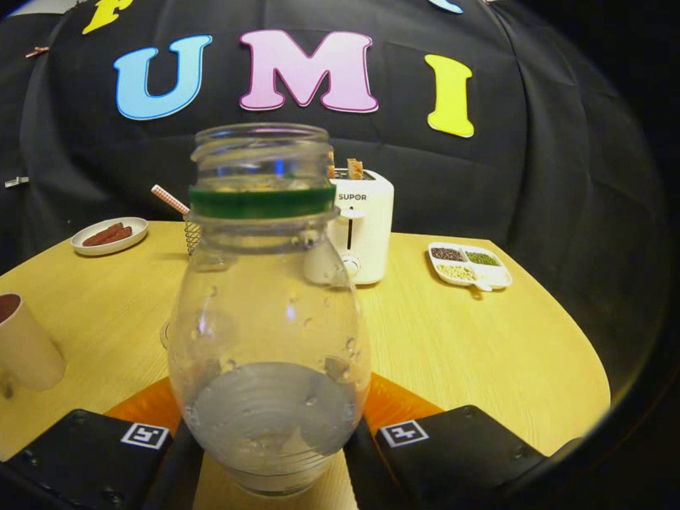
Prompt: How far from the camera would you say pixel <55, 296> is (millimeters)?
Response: 263 mm

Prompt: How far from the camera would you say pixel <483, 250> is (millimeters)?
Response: 515 mm

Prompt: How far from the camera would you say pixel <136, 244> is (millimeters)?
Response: 497 mm

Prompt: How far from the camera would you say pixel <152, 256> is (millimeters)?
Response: 443 mm

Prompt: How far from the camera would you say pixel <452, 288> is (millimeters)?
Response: 411 mm

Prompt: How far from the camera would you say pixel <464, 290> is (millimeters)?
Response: 407 mm

